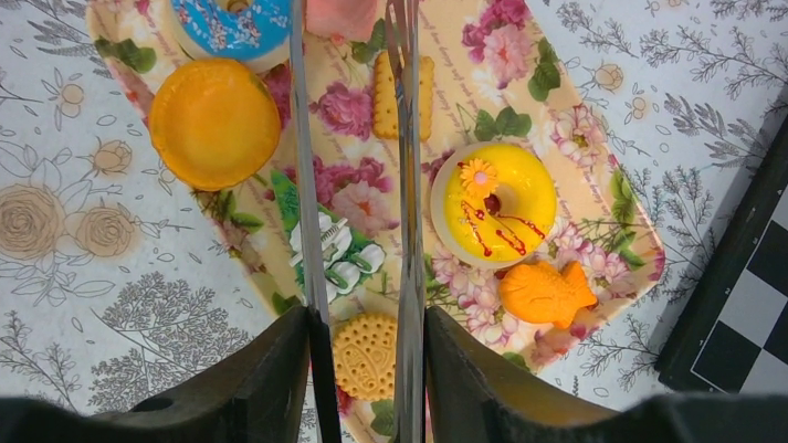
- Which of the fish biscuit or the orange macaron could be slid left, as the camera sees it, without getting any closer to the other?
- The orange macaron.
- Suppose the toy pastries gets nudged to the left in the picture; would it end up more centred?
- No.
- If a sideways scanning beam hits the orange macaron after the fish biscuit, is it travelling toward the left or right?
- Left.
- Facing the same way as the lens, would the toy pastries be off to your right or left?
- Left.
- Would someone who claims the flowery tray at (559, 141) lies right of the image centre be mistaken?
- No.
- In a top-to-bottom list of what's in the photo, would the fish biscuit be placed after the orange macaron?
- Yes.
